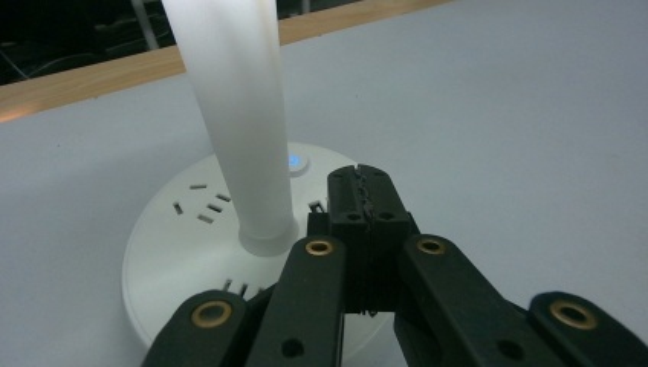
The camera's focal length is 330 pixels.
distance camera to pixel x=635, y=190 (millimeters) ... 196
distance camera to pixel x=598, y=37 (millimeters) ... 330
distance camera to pixel x=584, y=17 (millimeters) ... 364
distance camera to pixel x=414, y=83 (millimeters) ... 268
